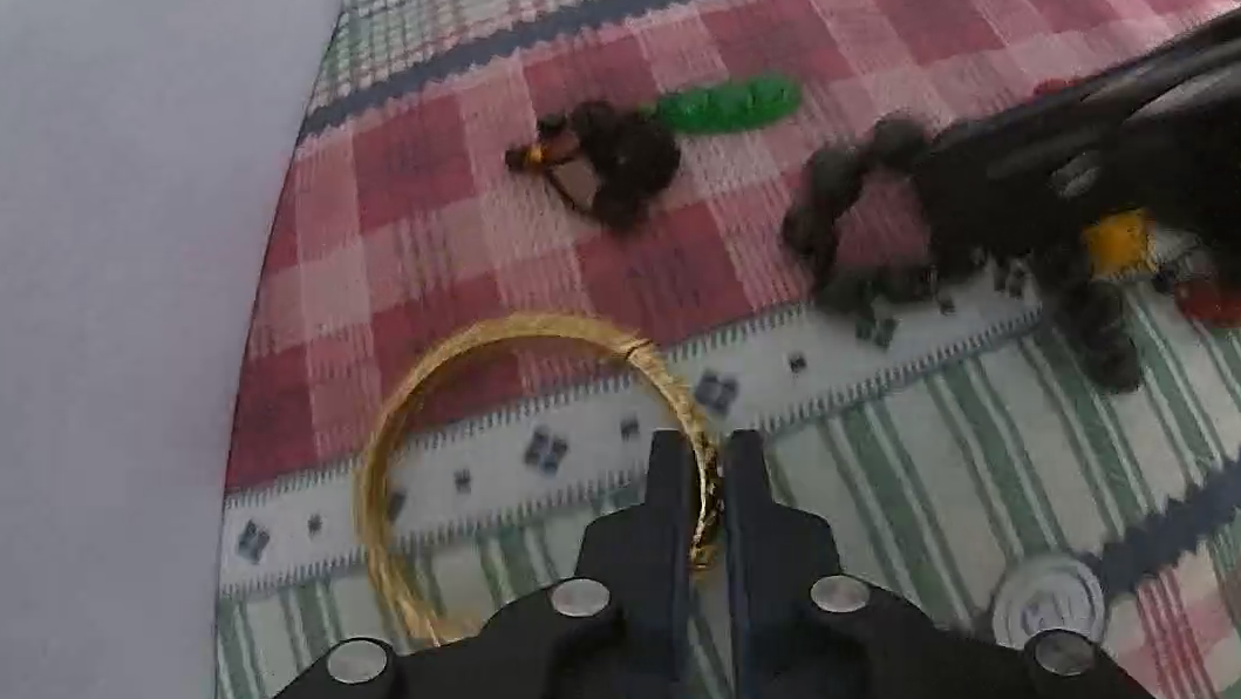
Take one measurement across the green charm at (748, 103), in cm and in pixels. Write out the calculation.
Actual size ≈ 3.1 cm
Opposite edges: (662, 120), (801, 94)
Size in the image = sqrt((801 - 662)^2 + (120 - 94)^2) = 141 px
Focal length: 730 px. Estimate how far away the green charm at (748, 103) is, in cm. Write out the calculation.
Distance from the camera = focal length * actual size / size in the image = 730 * 3.1 / 141 = 16.0 cm
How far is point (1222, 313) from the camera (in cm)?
12.9
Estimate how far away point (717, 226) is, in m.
0.144
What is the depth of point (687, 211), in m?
0.146
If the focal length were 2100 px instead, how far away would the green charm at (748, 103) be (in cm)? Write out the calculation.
Distance from the camera = focal length * actual size / size in the image = 2100 * 3.1 / 141 = 46.2 cm
